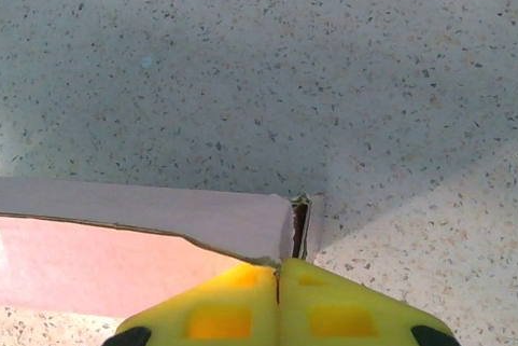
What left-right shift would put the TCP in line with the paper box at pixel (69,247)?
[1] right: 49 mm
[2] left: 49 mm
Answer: 2
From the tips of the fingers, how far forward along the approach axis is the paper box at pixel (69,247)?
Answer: 7 mm.
